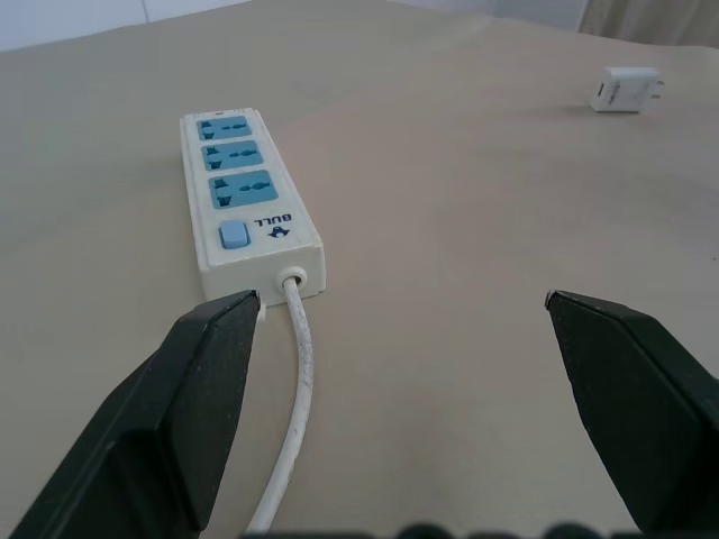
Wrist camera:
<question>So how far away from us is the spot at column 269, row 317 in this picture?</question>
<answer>Maybe 8.2 inches.</answer>
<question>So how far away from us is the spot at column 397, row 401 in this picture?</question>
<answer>Maybe 6.8 inches.</answer>
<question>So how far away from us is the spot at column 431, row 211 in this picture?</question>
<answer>Maybe 10.7 inches.</answer>
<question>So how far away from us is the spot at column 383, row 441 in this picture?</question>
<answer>Maybe 6.3 inches.</answer>
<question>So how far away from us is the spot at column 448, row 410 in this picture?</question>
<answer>Maybe 6.7 inches.</answer>
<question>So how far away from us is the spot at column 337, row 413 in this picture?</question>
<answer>Maybe 6.6 inches.</answer>
